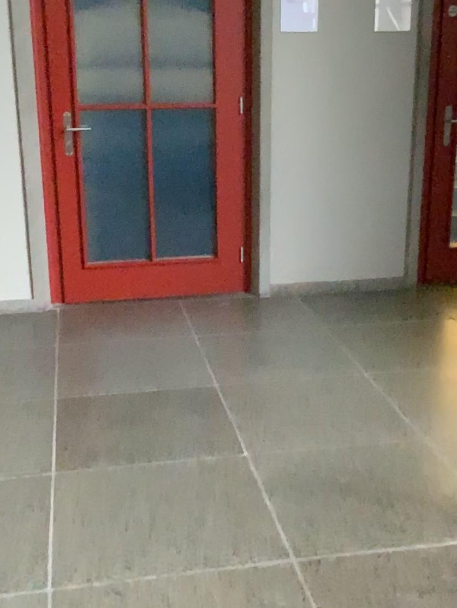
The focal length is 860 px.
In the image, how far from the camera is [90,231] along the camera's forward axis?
15.9ft

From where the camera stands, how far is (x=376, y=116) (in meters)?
4.92

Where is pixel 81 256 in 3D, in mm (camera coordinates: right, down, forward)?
(-826, -271, 4868)

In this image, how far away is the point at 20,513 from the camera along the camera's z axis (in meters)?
2.75

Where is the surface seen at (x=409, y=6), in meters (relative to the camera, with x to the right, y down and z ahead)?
(1.01, -1.67, 4.76)

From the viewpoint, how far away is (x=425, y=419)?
3.42 metres

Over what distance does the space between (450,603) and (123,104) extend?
3.27 m

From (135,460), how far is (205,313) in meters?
1.71

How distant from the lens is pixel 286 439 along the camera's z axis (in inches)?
129

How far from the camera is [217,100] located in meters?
4.78

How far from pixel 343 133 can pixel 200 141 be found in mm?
823

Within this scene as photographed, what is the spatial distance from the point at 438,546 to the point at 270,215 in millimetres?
2674

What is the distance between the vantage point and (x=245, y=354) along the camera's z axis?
414 centimetres

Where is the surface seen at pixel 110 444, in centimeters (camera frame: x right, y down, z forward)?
(-44, 52, 324)

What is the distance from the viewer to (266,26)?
15.3 feet

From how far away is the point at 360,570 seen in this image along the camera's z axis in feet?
8.05
